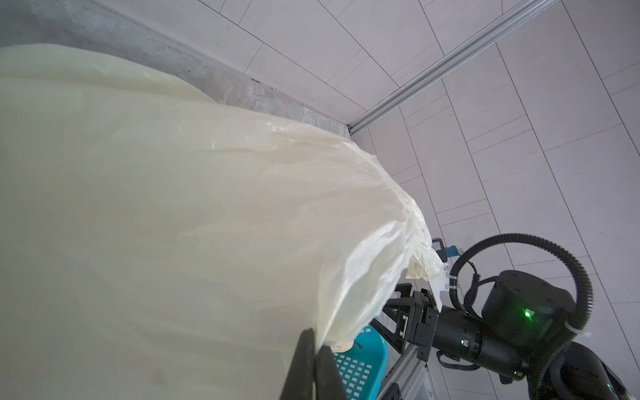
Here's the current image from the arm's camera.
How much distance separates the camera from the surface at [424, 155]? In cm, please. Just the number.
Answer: 72.4
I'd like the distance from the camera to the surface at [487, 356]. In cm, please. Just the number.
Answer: 27.0
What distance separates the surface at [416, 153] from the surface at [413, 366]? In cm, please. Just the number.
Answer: 59.7
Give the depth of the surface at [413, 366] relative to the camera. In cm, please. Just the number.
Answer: 62.2
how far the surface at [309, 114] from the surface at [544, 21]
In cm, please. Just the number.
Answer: 61.3
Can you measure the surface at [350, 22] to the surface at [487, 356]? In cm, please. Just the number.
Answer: 58.2
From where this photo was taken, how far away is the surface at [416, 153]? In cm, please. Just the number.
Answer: 73.8
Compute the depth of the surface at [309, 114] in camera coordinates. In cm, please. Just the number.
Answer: 64.2
